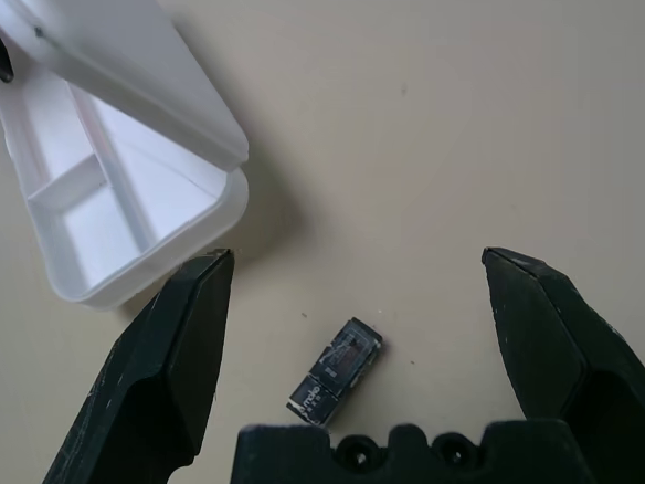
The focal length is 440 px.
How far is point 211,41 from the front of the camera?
0.874 ft

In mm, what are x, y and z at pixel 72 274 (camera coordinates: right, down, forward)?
(-115, 15, 199)

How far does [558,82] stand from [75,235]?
10.03 inches

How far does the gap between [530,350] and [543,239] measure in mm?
108

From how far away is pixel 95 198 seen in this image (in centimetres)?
22.1

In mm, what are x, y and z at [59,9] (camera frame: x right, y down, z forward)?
(-70, -62, 115)

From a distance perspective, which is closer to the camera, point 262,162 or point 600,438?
point 600,438

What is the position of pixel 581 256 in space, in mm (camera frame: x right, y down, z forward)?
(108, 6, 180)

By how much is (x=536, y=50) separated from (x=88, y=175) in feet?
0.798

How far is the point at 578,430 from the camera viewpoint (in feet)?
0.265

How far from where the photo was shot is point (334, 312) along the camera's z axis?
18.6 centimetres

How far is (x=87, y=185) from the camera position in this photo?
221 mm

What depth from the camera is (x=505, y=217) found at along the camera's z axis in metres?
0.192

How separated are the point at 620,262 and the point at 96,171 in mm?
246

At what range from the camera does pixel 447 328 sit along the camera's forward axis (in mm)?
175

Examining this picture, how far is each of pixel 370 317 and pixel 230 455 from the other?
76mm

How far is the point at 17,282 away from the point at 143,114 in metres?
0.130

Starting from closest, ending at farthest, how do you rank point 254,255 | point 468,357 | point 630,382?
point 630,382, point 468,357, point 254,255

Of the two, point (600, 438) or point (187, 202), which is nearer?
point (600, 438)

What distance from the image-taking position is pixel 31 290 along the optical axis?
206mm

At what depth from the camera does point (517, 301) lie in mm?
101

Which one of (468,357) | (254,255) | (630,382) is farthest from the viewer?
(254,255)

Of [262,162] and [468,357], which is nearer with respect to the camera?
[468,357]
